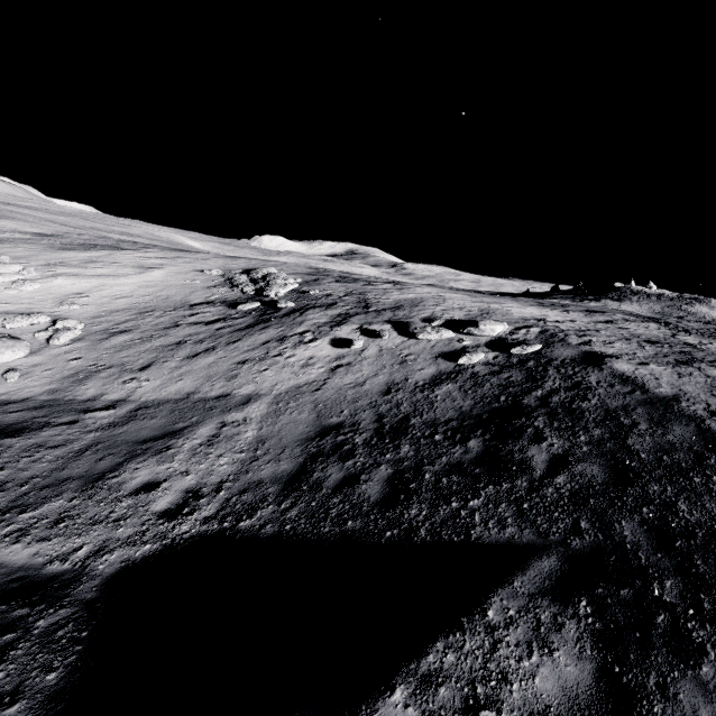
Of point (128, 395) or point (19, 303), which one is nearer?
point (128, 395)

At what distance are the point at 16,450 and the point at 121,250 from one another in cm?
2334

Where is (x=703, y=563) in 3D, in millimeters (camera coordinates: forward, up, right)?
(5077, -2911, 4882)

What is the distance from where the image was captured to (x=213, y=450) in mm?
8728

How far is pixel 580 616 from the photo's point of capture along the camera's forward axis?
4.66m

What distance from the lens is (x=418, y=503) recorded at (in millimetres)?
6758

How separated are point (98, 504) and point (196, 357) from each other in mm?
7134

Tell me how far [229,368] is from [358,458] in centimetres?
665

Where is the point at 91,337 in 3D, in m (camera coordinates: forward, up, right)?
(15.09, 0.87, -11.19)

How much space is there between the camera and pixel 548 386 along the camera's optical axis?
10.1 metres

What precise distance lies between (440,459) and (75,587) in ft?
22.0

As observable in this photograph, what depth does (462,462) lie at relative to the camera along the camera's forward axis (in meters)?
7.61

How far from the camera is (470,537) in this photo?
19.6 feet

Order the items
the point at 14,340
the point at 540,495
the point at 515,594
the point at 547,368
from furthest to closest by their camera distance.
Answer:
1. the point at 14,340
2. the point at 547,368
3. the point at 540,495
4. the point at 515,594

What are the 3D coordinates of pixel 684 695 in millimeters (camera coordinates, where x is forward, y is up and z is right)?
(3868, -3633, 3514)

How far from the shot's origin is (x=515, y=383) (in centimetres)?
1042

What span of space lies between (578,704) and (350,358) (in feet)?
33.0

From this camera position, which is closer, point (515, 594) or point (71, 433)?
point (515, 594)

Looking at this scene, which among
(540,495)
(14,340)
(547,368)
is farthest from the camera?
(14,340)

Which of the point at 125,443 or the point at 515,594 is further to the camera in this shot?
the point at 125,443

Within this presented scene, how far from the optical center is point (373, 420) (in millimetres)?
9453

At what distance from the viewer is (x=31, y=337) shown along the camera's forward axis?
14.9 metres

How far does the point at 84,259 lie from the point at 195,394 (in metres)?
19.2
